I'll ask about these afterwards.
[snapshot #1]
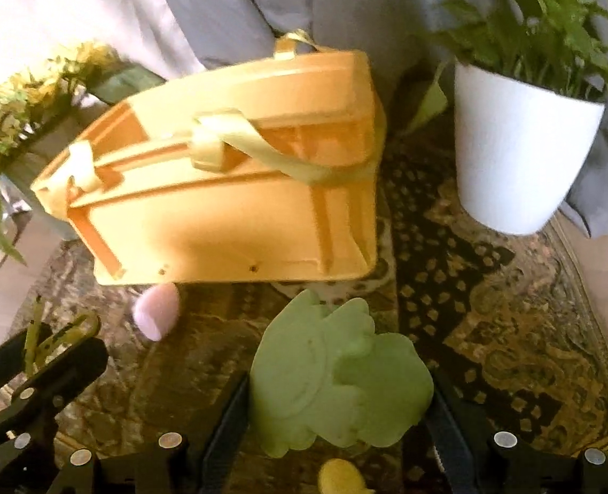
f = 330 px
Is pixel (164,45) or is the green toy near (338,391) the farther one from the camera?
pixel (164,45)

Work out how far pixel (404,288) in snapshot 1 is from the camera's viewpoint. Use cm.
25.4 centimeters

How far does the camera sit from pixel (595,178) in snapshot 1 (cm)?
24.4 centimeters

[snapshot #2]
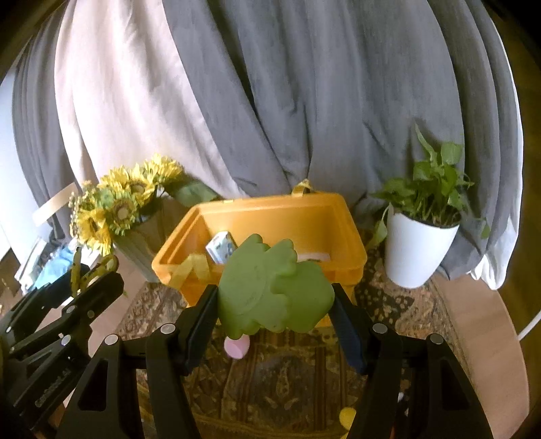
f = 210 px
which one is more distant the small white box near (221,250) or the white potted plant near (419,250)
the small white box

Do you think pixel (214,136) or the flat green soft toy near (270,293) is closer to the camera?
the flat green soft toy near (270,293)

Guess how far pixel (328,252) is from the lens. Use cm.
42.9 centimeters

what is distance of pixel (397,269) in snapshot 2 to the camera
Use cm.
33.3 centimeters

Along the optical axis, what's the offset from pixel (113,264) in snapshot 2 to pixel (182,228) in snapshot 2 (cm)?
22.4 centimeters

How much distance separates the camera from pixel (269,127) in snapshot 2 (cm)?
35.9 centimeters

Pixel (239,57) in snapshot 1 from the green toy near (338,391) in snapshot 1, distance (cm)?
40.8 centimeters

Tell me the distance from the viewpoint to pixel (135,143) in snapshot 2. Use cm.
40.1 centimeters

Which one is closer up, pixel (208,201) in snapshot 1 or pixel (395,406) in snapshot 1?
pixel (395,406) in snapshot 1

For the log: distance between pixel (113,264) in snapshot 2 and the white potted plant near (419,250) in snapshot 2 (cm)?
38.4 centimeters

